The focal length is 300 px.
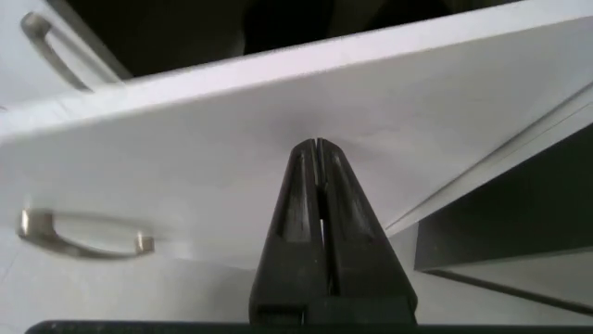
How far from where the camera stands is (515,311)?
2.556 ft

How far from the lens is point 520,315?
0.78 metres

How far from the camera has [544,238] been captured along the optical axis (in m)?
0.36

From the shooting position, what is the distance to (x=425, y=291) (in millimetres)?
795

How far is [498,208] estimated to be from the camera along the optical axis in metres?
0.48

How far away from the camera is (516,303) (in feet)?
2.57

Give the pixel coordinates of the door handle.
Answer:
(83,243)

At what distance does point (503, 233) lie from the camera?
0.45 meters
